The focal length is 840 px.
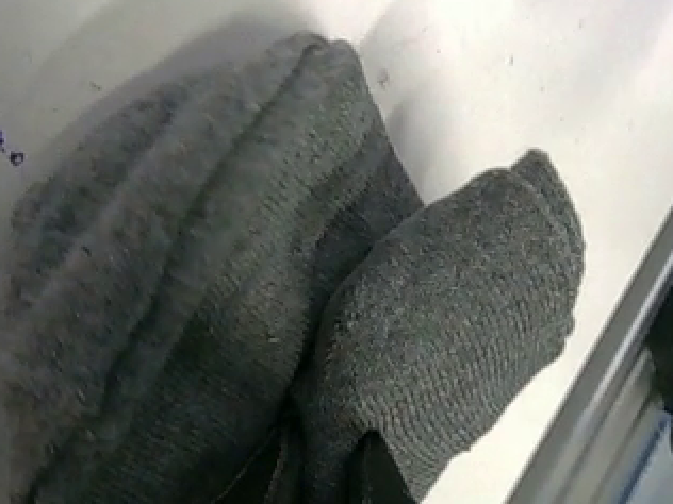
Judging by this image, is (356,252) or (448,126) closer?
(356,252)

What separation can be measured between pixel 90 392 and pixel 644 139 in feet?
0.669

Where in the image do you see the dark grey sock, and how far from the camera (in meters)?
(201,288), 0.114 meters

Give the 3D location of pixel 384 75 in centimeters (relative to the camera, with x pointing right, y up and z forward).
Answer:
(0.9, 3.3, 16.1)

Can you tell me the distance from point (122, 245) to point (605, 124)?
0.167m

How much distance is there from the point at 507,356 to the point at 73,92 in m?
0.078

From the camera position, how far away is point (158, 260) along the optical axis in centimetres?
11.0

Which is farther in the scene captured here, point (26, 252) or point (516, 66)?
point (516, 66)

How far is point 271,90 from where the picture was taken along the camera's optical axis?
0.127 m

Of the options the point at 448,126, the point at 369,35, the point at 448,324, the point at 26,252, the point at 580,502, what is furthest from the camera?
the point at 580,502

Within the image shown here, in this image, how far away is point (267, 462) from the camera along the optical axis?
120 millimetres

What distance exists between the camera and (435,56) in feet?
0.563

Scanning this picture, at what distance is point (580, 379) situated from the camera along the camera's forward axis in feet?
0.866

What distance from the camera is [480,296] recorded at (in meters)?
0.133

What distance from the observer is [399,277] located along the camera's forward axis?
5.21 inches

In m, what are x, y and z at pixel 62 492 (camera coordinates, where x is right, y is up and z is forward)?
(-0.037, -0.032, 0.110)

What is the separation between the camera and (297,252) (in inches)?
5.06
